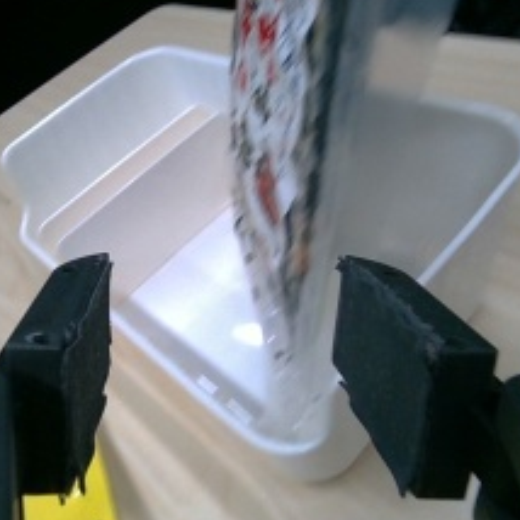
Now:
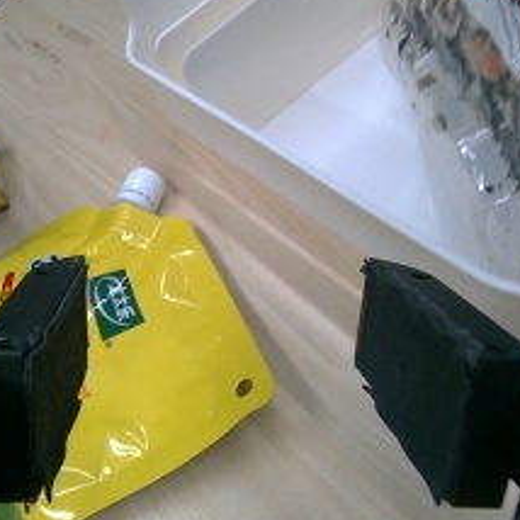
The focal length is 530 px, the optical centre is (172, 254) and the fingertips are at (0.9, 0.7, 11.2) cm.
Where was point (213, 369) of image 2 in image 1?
[74, 515]
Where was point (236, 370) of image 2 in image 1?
[91, 517]
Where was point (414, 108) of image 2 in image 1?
[246, 275]
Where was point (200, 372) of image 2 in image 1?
[65, 516]
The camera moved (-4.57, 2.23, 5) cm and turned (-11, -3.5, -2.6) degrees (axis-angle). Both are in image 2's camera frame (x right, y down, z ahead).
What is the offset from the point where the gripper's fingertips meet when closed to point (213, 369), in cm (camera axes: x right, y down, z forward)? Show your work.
Match in image 1: (74, 515)
Lens distortion: small
Corrected for the turn = (74, 515) rotated by (11, 3.5, 2.6) degrees = (104, 393)
Shift in x = 104 − 213 = -109 px
Pixels from centre = 104 − 172 = -68 px
Depth = (focal length × move right − pixels from centre × move ahead) ÷ shift = (530 × (-4.57) − (-68) × 5) ÷ (-109) = (-2422.1 − (-340)) ÷ (-109) = -2082.1 ÷ (-109) = 19.1 cm
Right of the camera = (x − centre x) × depth ÷ focal length = (213 − 172) × 19.1 ÷ 530 = 1.5 cm
Down from the camera = (y − centre y) × depth ÷ focal length = (369 − 254) × 19.1 ÷ 530 = 4.1 cm
From the fingertips = (right, down, depth) − fingertips = (1.5, 4.1, 19.1) − (0.9, 0.7, 11.2) = (0.6, 3.4, 7.9) cm
Is that point where the fingertips would close? no
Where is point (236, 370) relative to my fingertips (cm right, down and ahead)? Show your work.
Match in image 1: (91, 517)
Lens distortion: small
Corrected for the turn = (91, 517) rotated by (11, 3.5, 2.6) degrees = (120, 396)
Shift in x = 120 − 236 = -116 px
Pixels from centre = 120 − 172 = -52 px
Depth = (focal length × move right − pixels from centre × move ahead) ÷ shift = (530 × (-4.57) − (-52) × 5) ÷ (-116) = (-2422.1 − (-260)) ÷ (-116) = -2162.1 ÷ (-116) = 18.6 cm
Right of the camera = (x − centre x) × depth ÷ focal length = (236 − 172) × 18.6 ÷ 530 = 2.2 cm
Down from the camera = (y − centre y) × depth ÷ focal length = (370 − 254) × 18.6 ÷ 530 = 4.1 cm
From the fingertips = (right, down, depth) − fingertips = (2.2, 4.1, 18.6) − (0.9, 0.7, 11.2) = (1.3, 3.4, 7.4) cm
Is that point where the fingertips would close? no
